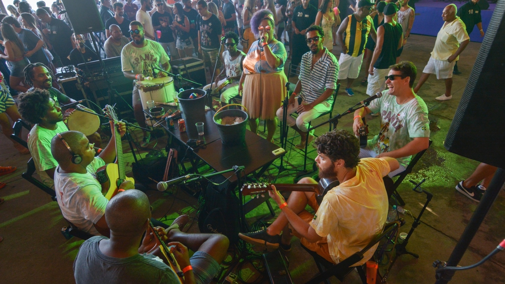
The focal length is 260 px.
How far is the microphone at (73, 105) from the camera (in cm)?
286.9
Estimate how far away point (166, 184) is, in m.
1.730
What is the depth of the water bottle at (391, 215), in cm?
228.9
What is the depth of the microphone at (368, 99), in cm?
276.2
